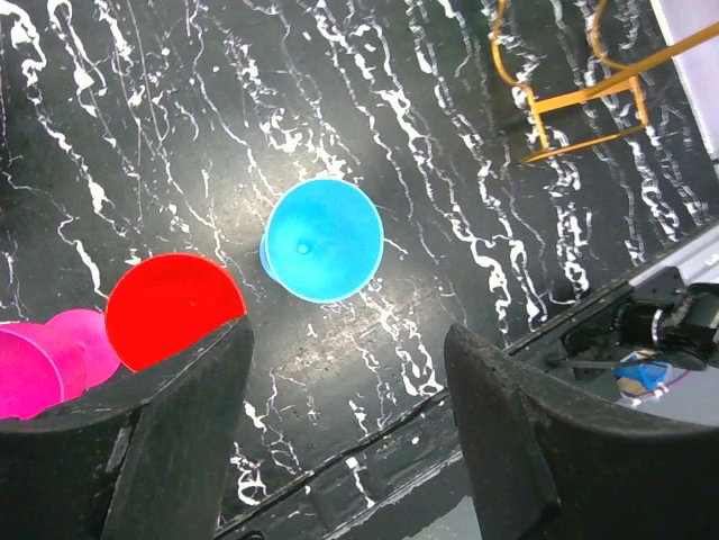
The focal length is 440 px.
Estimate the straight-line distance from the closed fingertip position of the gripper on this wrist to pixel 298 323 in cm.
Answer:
31.5

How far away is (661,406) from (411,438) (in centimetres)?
35.4

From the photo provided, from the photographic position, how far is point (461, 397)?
12.3cm

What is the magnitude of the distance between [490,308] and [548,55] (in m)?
0.317

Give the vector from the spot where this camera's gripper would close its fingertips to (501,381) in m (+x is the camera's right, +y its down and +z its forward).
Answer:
(0.033, 0.004, -0.058)

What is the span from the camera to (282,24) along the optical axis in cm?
45.3

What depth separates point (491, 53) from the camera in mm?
513

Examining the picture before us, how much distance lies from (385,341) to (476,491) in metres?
0.376

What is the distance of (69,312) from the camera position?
1.324ft

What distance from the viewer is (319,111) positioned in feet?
1.518

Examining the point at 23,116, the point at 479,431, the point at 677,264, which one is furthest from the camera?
the point at 677,264

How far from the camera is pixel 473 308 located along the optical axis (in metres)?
0.508

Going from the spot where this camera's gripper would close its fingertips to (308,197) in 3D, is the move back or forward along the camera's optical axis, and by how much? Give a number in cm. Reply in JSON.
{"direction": "forward", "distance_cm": 18.0}

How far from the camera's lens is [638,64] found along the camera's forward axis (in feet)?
1.397

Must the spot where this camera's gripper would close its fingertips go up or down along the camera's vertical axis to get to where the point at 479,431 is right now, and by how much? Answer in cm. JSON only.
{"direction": "down", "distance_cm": 1.9}

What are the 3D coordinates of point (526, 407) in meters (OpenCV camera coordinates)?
(0.031, 0.024, 0.079)

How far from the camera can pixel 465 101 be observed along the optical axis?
0.505 meters

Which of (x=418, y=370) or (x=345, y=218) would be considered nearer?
(x=345, y=218)

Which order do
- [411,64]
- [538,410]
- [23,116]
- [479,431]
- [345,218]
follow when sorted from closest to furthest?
[538,410], [479,431], [345,218], [23,116], [411,64]

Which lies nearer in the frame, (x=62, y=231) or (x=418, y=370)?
(x=62, y=231)

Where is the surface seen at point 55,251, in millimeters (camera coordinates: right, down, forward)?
(-273, -20, 402)

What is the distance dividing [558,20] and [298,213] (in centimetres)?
43.3

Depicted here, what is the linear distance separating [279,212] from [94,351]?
238 mm

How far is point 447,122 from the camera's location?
19.65 inches

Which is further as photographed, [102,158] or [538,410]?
[102,158]

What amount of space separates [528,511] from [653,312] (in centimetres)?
53.6

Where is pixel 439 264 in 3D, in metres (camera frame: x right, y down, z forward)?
(0.100, -0.009, 0.498)
